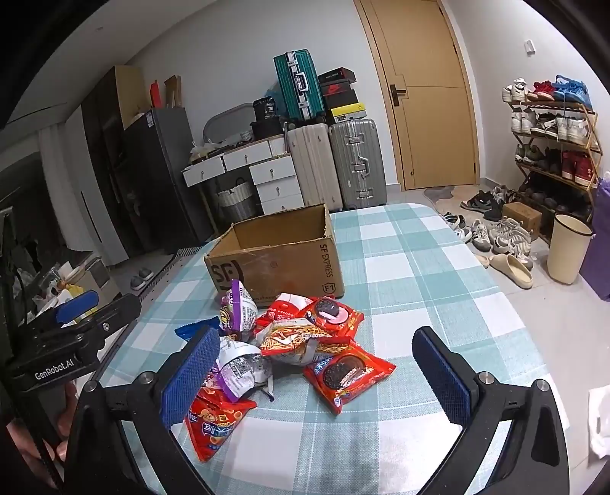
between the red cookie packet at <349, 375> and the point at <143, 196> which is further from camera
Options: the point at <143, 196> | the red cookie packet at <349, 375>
the point at <143, 196>

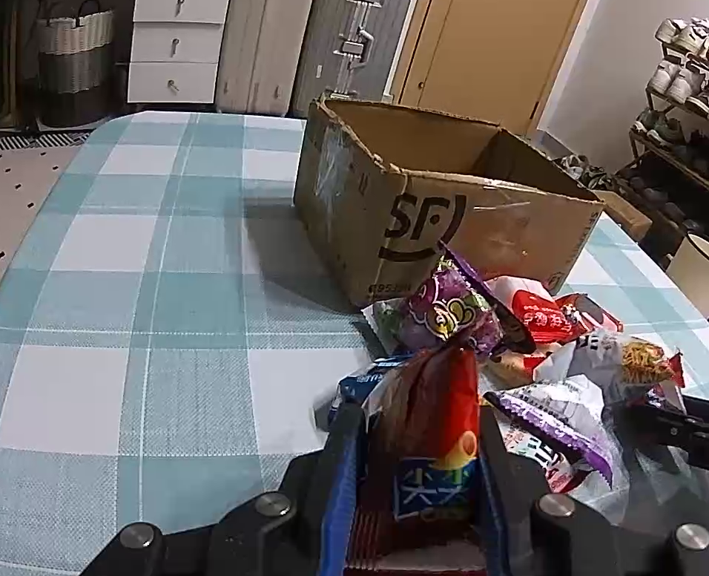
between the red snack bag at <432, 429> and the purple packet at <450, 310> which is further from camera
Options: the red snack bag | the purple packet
the purple packet

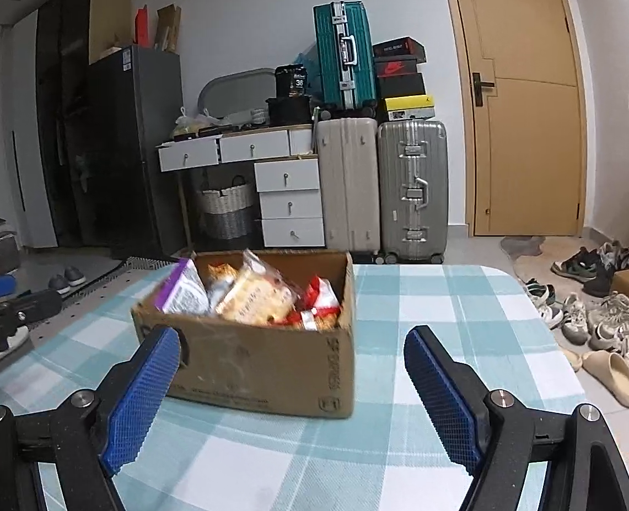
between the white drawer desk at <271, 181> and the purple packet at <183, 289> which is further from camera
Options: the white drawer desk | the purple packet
the white drawer desk

